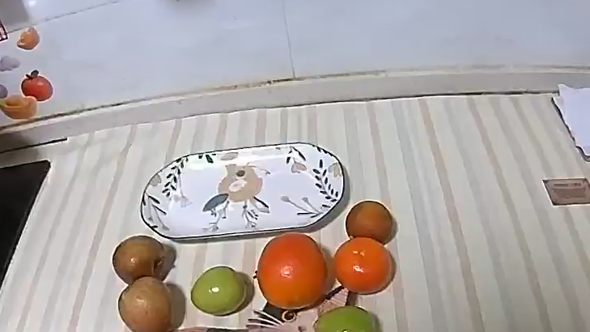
Which half of the frame is the worse place to drop a tool that must not touch the part of the striped cloth at pixel [496, 236], right or left? Right
Scanning the photo from its left edge to its right, does the centre come before or after the striped cloth at pixel [496, 236]? Before
